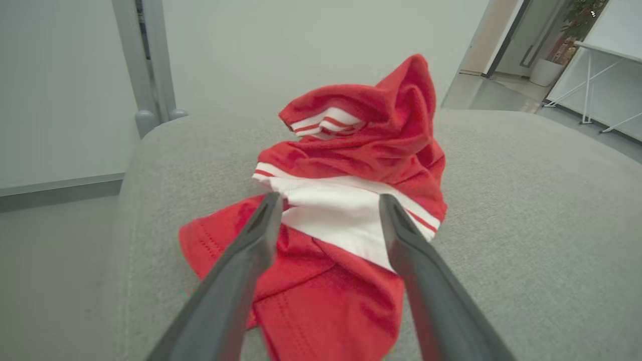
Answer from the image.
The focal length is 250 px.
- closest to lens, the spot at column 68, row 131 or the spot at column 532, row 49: the spot at column 68, row 131
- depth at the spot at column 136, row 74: 49.8 centimetres
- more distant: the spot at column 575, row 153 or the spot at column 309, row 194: the spot at column 575, row 153
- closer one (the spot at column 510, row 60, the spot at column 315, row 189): the spot at column 315, row 189
